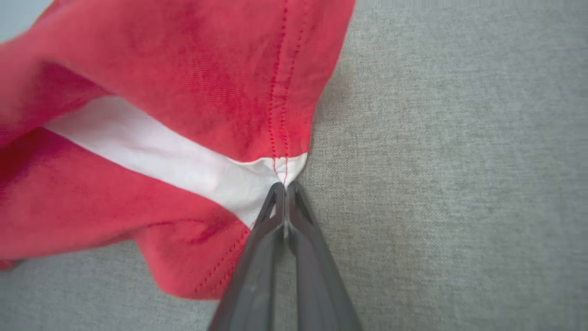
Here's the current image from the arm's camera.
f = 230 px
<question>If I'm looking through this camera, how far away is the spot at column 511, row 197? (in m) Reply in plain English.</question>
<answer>0.079 m.</answer>
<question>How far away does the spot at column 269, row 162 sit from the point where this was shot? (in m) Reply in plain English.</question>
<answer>Roughly 0.099 m.</answer>
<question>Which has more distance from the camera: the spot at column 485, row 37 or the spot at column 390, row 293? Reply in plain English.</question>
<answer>The spot at column 485, row 37 is farther.</answer>
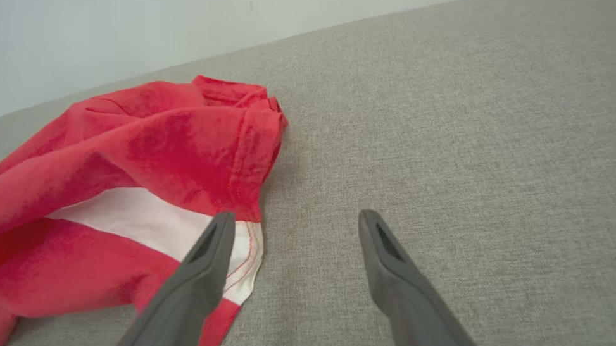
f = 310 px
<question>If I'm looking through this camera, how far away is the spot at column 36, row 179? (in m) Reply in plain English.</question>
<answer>0.142 m.</answer>
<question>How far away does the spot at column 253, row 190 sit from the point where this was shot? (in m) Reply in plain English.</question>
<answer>Roughly 0.166 m.</answer>
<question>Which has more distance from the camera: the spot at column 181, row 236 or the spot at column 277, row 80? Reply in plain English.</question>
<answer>The spot at column 277, row 80 is farther.</answer>
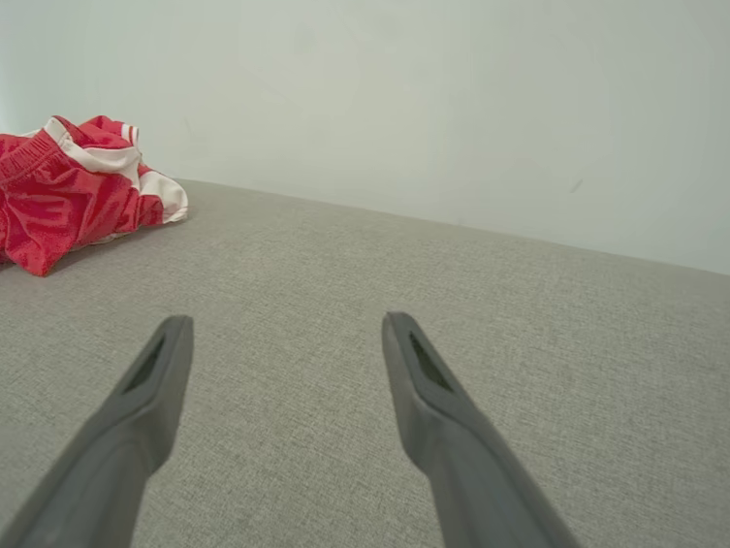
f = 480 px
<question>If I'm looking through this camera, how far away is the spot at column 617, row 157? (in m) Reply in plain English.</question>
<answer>0.543 m.</answer>
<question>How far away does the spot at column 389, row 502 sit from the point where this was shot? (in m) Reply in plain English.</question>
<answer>Roughly 0.191 m.</answer>
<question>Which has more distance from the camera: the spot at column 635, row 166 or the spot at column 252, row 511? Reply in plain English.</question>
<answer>The spot at column 635, row 166 is farther.</answer>
